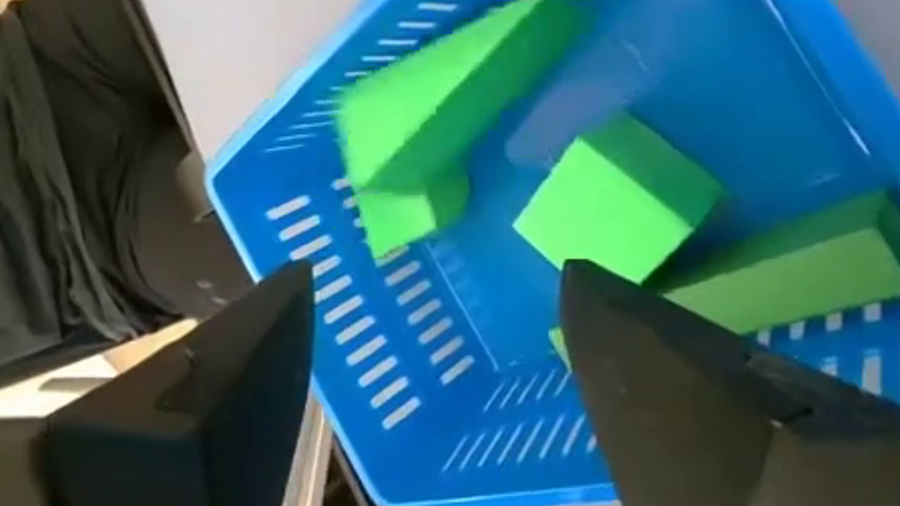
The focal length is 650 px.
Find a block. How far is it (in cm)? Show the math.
Pixel: (623, 199)
Opposite edges: (558, 163), (672, 249)
Size in the image = sqrt((672 - 558)^2 + (249 - 163)^2) = 143 px
Actual size: about 2.9 cm
Distance from the camera = focal length * actual size / size in the image = 650 * 2.9 / 143 = 13.2 cm
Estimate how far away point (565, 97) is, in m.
0.168
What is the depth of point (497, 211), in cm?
19.4
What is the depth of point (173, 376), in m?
0.065
